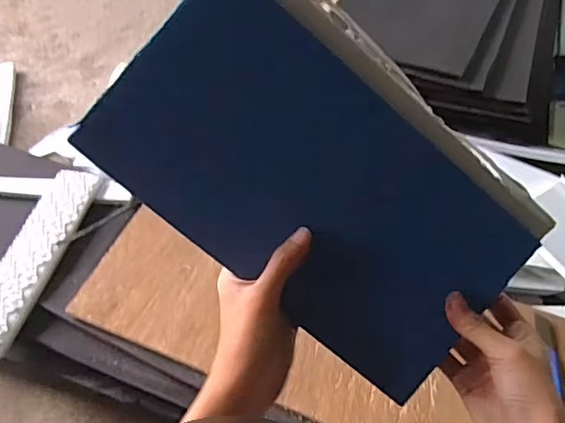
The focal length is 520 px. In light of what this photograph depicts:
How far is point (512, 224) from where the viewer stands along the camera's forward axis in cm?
35.2

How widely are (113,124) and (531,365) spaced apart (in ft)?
0.982

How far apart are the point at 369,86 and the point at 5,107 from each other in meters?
0.966

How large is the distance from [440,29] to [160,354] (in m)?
0.729

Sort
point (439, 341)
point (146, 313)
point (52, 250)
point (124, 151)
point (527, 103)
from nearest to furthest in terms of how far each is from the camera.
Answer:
1. point (124, 151)
2. point (439, 341)
3. point (146, 313)
4. point (52, 250)
5. point (527, 103)

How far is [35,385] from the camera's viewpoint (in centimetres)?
71.4

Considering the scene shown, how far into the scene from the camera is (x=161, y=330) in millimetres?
646

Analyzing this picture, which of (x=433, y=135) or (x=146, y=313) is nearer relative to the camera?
(x=433, y=135)

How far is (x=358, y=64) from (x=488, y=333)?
0.195m

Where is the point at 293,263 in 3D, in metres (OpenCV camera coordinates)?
(0.007, 0.033, 0.333)

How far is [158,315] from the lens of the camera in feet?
2.154

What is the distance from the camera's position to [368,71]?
33.4 cm

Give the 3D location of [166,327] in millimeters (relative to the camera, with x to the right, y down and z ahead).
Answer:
(-142, 142, 648)

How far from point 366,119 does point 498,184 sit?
105mm

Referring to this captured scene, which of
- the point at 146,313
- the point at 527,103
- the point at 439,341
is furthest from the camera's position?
the point at 527,103

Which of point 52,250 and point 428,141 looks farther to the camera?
point 52,250

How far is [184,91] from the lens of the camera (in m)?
0.330

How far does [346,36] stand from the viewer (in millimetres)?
332

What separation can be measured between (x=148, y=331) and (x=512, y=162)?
611 mm

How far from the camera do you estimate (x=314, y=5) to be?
1.080 ft

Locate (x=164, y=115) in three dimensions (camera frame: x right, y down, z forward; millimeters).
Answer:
(-74, -60, 330)

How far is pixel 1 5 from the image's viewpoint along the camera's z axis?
4.271 feet

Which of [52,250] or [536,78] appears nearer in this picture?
[52,250]
